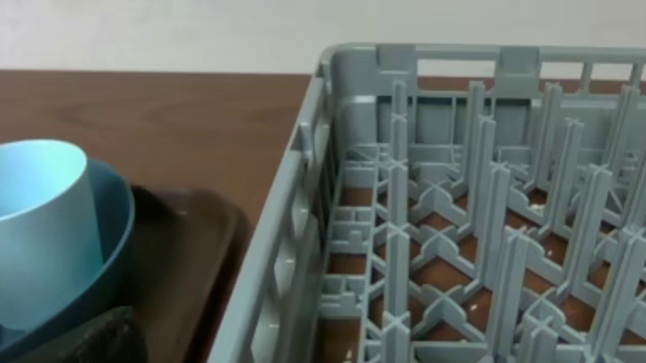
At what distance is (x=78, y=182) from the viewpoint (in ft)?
0.971

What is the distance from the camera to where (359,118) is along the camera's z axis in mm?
436

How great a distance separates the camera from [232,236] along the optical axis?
38.1 cm

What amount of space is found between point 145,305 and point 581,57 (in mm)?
348

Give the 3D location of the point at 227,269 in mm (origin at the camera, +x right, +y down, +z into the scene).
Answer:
(-58, 55, 358)

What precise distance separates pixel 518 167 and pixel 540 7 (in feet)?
0.727

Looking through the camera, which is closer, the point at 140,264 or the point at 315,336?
the point at 315,336

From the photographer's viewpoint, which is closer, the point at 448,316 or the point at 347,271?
the point at 448,316

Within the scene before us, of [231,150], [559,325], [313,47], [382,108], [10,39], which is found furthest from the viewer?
[10,39]

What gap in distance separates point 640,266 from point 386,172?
0.214 metres

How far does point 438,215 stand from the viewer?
0.384m

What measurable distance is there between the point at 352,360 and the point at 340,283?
48 millimetres

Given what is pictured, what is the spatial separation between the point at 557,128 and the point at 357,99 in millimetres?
159

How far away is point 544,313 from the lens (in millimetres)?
286

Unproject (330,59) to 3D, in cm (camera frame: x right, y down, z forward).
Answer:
(0.7, -8.8, 39.4)

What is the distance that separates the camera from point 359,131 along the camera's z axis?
17.26 inches

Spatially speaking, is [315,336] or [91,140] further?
[91,140]

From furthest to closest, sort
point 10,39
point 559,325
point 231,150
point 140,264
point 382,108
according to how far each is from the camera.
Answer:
point 10,39 > point 231,150 > point 382,108 > point 140,264 > point 559,325

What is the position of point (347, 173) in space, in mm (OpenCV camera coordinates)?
(20, -6, 420)

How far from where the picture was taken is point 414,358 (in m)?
0.272

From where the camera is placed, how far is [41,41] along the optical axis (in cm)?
64.1

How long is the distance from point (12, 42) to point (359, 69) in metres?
0.442

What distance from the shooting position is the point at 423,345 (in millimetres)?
272
